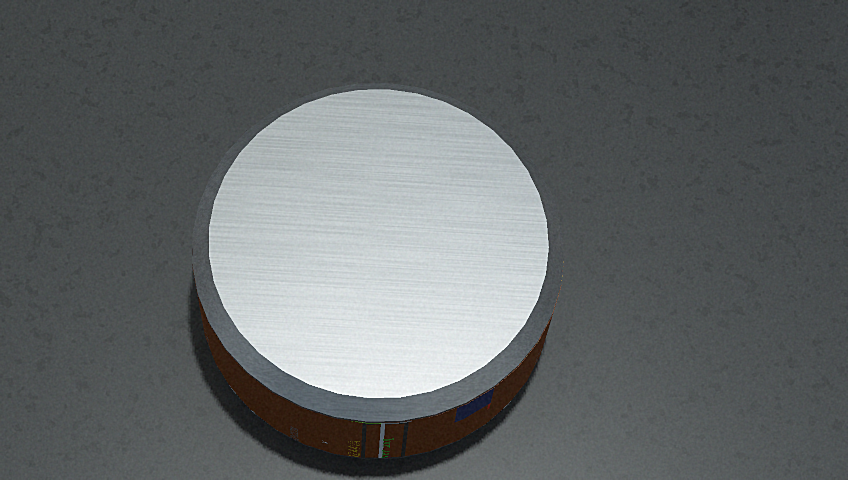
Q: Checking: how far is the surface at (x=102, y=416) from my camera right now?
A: 40.9 cm
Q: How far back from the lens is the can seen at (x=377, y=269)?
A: 39.0 cm
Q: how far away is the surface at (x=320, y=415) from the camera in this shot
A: 38.1 cm
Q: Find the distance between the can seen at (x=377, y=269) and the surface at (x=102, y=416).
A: 7.6 cm
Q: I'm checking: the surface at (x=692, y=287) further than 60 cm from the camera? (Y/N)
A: N
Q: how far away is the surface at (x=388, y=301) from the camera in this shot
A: 38.7 cm
